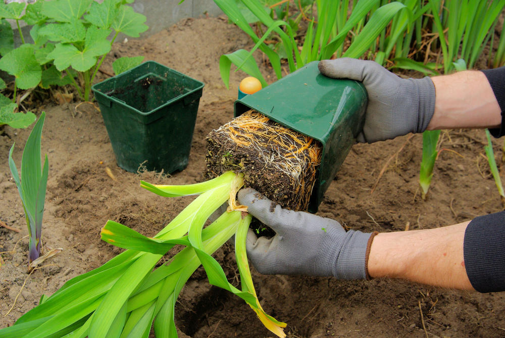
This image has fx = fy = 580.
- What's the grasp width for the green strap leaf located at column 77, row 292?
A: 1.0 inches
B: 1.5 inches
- A
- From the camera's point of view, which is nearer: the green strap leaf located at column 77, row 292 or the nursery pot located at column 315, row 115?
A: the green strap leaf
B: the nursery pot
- A
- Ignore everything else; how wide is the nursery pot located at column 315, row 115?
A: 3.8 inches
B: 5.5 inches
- B
